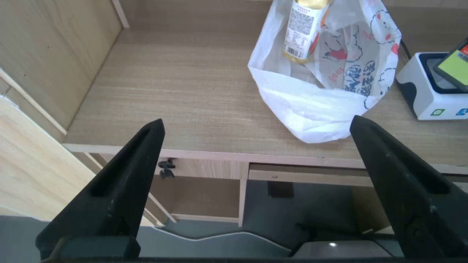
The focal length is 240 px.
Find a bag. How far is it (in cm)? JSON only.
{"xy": [329, 80], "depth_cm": 47.3}
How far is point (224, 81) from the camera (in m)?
0.480
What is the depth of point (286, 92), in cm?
37.0
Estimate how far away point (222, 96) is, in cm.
45.8
